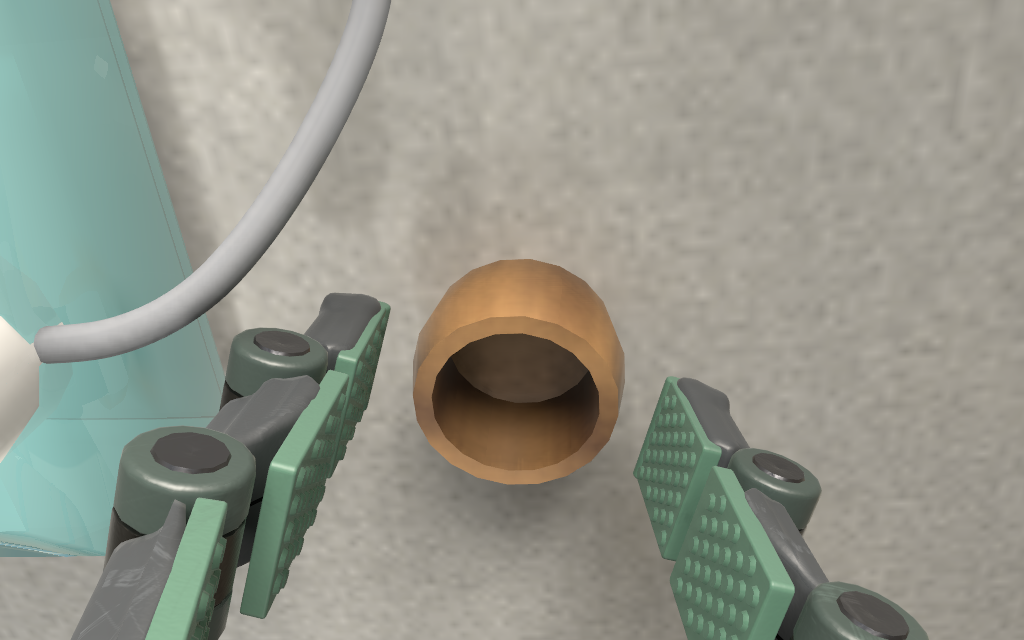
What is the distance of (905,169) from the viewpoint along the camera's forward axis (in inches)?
7.22

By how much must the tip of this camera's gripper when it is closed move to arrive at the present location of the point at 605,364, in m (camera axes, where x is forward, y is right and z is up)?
(0.012, 0.019, 0.012)

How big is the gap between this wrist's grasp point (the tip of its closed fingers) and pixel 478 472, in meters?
0.032

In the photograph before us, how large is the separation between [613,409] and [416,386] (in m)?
0.042

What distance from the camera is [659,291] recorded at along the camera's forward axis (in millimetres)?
201

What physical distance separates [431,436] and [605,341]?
1.72 inches

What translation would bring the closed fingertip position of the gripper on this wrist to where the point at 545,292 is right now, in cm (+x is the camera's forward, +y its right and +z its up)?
(1.5, 0.6, 2.7)

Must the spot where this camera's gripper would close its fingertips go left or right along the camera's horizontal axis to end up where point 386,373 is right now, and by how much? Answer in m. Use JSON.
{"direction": "left", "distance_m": 0.032}

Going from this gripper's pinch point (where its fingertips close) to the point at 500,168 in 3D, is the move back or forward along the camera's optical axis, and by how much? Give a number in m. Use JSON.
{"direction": "forward", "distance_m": 0.020}

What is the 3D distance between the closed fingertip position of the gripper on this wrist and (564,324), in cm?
2.5

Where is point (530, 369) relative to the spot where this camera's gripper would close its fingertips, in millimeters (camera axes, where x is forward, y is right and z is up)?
(45, 4, 10)

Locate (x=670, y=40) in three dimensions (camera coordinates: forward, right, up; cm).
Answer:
(17.3, 3.1, 5.5)

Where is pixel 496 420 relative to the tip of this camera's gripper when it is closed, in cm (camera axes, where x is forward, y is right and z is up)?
(4.2, -0.4, -0.3)

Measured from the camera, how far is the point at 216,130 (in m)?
0.189

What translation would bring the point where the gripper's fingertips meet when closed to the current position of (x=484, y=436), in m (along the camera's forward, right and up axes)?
(0.036, -0.007, -0.005)

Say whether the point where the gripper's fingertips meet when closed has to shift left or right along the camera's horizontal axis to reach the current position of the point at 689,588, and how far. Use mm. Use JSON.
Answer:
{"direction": "right", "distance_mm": 28}

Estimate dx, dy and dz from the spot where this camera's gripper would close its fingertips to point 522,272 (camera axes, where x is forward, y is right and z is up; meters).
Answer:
(0.021, 0.002, 0.032)

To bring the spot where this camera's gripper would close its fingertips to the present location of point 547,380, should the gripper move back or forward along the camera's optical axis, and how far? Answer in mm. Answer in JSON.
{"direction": "forward", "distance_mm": 46}

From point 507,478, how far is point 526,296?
0.044 metres

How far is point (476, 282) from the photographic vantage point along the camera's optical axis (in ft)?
0.623
